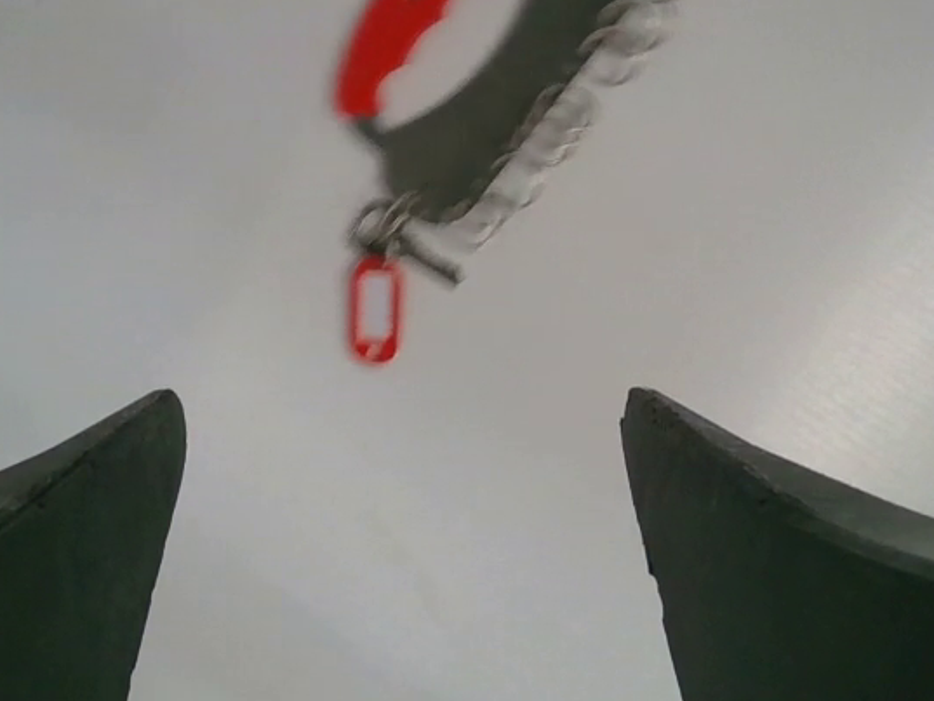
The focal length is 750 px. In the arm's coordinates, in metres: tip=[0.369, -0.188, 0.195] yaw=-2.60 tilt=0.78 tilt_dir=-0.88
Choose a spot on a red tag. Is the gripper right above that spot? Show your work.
Red tag: pixel (373, 313)
Going straight down, the gripper lands at: (468, 311)
Gap right in the picture: about -0.043 m
Gap up in the picture: about -0.001 m
Picture right, in the arm's axes = (cos(yaw), sin(yaw)) = (cos(-2.60), sin(-2.60)) = (-0.857, -0.516)
Picture up, in the arm's axes = (-sin(yaw), cos(yaw)) = (0.516, -0.857)
Move = gap right * picture right + gap up * picture up = -0.043 * (-0.857, -0.516) + (-0.001) * (0.516, -0.857) = (0.036, 0.023) m
New position = tip + move = (0.369, -0.188) + (0.036, 0.023) = (0.405, -0.165) m
Length of the move = sqrt(0.036^2 + 0.023^2) = 0.043 m
Lined up (within 0.02 m)? 0.043 >= 0.02, so no
